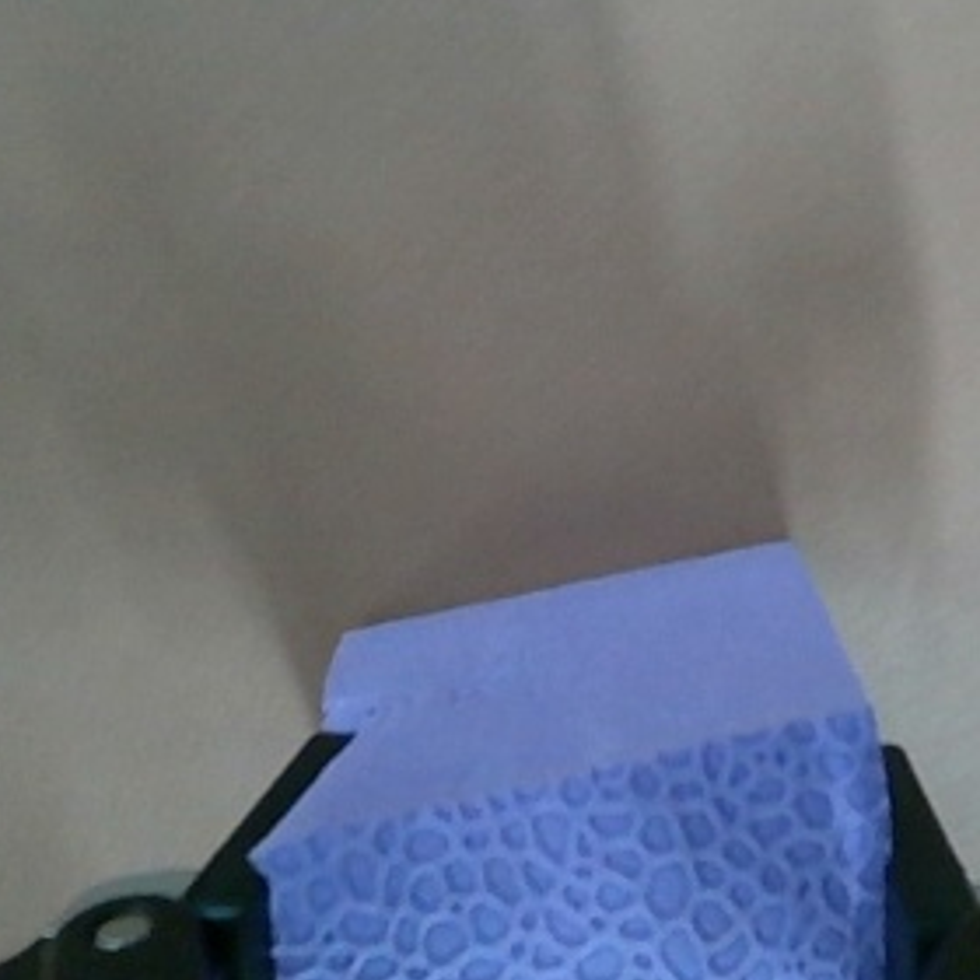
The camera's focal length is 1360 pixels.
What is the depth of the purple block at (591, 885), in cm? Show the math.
True span ≈ 5.6 cm
Edge pixels: (269, 937), (891, 837)
Span in pixels = √((891 − 269)² + (937 − 837)²) = 630 px
Depth = focal length × true span / span in pixels = 1360 × 5.6 / 630 = 12.1 cm
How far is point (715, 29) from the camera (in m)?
0.169
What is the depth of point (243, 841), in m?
0.132
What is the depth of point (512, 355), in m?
0.173
